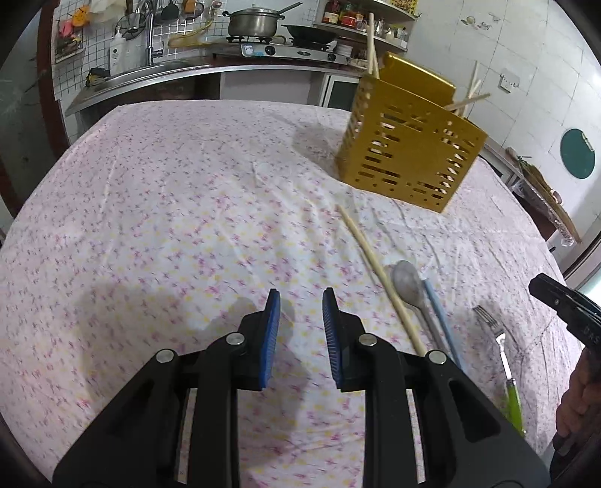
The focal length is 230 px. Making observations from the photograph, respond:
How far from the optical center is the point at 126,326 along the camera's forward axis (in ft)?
0.378

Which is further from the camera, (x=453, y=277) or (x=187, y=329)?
(x=453, y=277)

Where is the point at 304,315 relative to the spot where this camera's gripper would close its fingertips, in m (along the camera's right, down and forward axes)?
(0.003, 0.017, 0.023)

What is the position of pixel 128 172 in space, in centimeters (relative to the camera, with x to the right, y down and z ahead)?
(-19.7, -7.7, 20.4)

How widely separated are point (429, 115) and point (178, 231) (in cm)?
26.0

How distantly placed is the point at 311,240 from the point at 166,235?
12.2 cm

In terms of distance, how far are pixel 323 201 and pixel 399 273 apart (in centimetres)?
10.2

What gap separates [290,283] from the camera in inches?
6.60

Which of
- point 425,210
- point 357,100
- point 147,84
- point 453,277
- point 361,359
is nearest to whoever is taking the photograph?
point 361,359

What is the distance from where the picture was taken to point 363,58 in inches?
55.16

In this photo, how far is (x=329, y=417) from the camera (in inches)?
4.33

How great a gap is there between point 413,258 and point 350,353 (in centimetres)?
16.3

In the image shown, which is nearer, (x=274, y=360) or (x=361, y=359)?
(x=361, y=359)

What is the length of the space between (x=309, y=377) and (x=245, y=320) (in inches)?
2.64

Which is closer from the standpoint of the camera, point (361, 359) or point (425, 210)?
point (361, 359)

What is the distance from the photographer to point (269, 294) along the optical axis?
11.5 cm

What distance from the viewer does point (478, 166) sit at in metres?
0.476

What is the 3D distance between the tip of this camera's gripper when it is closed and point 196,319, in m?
0.069

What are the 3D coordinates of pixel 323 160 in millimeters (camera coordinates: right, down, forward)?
(30, -100, 281)

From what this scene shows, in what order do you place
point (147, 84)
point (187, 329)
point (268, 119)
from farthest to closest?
point (147, 84) → point (268, 119) → point (187, 329)

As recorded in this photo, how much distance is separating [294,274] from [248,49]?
3.343 ft

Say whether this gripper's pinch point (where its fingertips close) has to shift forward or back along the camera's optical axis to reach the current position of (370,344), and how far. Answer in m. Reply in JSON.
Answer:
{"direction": "back", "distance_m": 0.056}

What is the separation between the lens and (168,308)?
0.435 ft

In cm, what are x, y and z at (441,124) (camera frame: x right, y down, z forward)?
(14.7, -12.0, 18.7)

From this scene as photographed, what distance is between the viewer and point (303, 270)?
0.177 meters

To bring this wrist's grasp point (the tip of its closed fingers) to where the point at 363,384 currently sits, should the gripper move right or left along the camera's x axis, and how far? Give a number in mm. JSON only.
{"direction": "right", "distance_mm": 22}

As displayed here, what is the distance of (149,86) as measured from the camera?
57.5 centimetres
